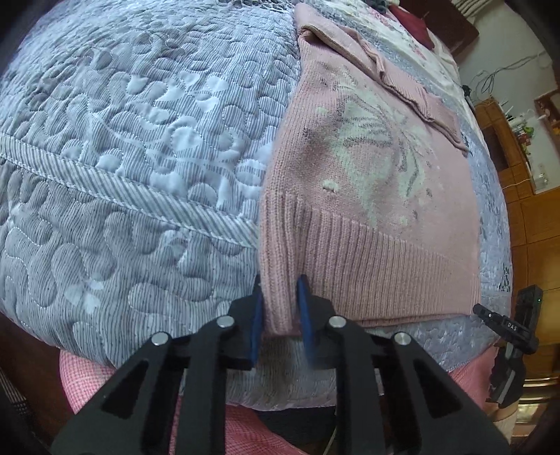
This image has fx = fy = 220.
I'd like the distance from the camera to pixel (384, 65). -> 28.7 centimeters
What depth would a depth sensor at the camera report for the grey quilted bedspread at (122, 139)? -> 9.9 centimeters
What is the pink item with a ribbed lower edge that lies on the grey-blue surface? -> It appears to be a knitted sweater.
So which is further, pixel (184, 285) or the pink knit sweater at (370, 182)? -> the pink knit sweater at (370, 182)
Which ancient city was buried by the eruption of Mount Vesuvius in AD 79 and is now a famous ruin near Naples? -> The city was Pompeii.
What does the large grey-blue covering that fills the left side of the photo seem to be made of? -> It seems to be made of soft quilted fabric.
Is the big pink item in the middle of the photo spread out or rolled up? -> Spread out
